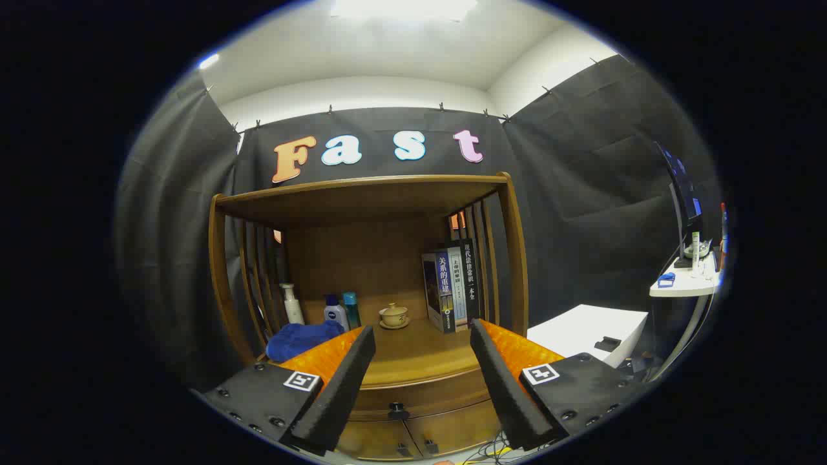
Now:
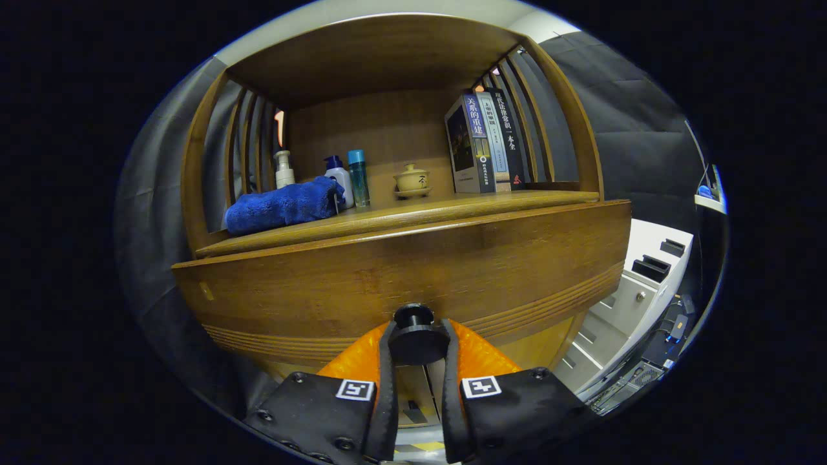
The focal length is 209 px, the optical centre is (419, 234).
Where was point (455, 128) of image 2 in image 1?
[429, 275]
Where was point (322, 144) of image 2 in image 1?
[318, 270]
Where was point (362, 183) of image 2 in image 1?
[355, 316]
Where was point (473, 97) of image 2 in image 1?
[444, 255]
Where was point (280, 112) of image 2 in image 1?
[278, 232]
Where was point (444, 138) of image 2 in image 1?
[420, 273]
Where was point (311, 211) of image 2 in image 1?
hidden
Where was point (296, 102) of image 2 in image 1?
[290, 225]
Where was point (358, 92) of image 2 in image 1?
[347, 221]
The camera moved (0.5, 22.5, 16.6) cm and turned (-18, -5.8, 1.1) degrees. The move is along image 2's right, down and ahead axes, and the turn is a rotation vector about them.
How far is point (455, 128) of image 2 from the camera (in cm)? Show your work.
Same point in image 1: (429, 275)
Lens distortion: too large to triangulate
Depth: about 42.1 cm
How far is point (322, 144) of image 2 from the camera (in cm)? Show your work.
Same point in image 1: (318, 270)
Lens distortion: too large to triangulate
Depth: about 48.0 cm
